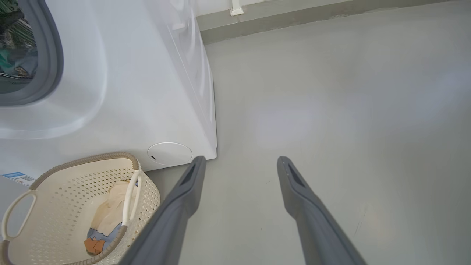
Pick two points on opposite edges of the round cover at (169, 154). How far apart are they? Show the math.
Physical size ~ 10.5 cm
Edges: (147, 154), (192, 154)
Apparent size = 192 - 147 = 45 px
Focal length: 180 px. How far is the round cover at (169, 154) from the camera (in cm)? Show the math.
Distance from the camera = focal length * physical size / apparent size = 180 * 10.5 / 45 = 42.0 cm
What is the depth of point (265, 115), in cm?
58.4
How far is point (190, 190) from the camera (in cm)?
7.8
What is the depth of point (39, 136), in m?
0.358
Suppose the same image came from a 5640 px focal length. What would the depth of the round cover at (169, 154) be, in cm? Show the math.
Distance from the camera = focal length * physical size / apparent size = 5640 * 10.5 / 45 = 1316.0 cm
